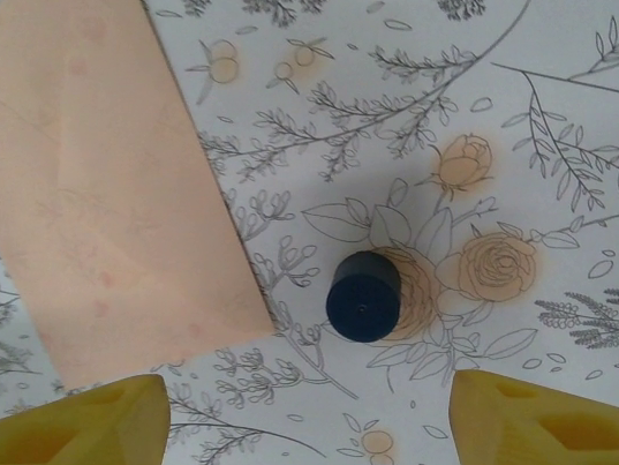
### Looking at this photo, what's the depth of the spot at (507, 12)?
approximately 14.2 centimeters

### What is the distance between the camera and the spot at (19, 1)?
approximately 17.2 centimeters

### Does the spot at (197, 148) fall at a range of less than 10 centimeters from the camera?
no

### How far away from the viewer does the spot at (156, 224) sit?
approximately 18.2 centimeters

